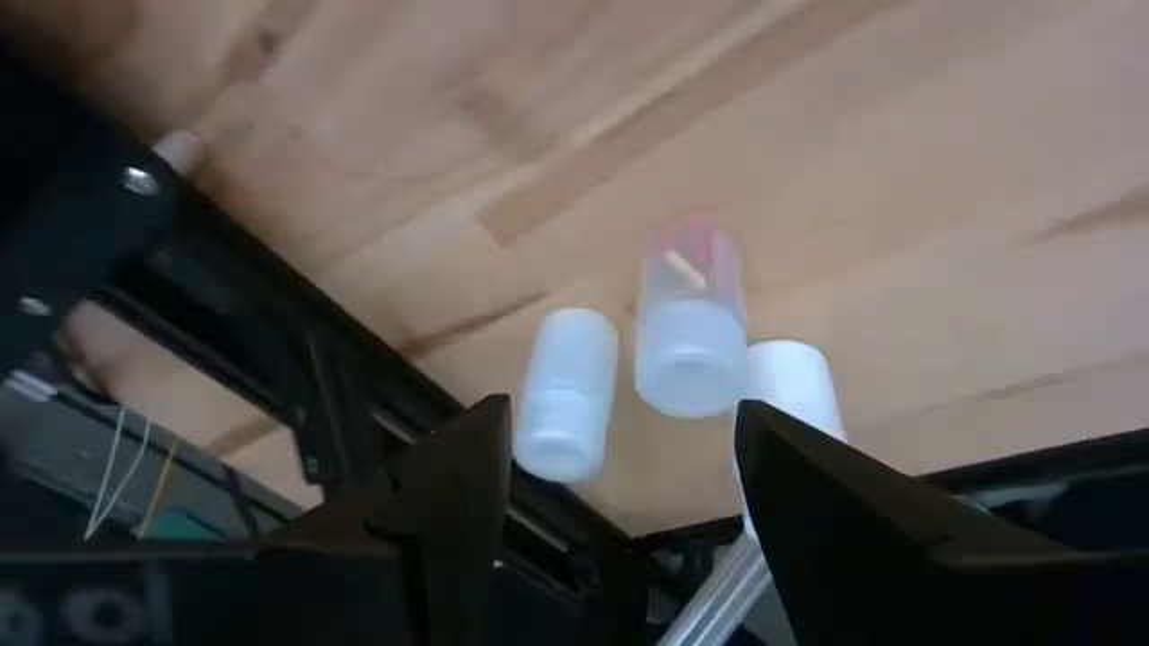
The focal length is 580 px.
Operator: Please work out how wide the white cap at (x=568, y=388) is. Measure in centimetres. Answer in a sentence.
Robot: The span of the white cap at (x=568, y=388) from edge to edge is 3.2 cm.
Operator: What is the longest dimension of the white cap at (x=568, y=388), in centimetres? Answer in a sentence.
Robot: Based on the photo, the length of the white cap at (x=568, y=388) is estimated at 6.9 cm.
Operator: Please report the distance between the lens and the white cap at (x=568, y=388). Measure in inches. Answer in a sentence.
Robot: In camera coordinates, the white cap at (x=568, y=388) has a depth of 8.1 in.
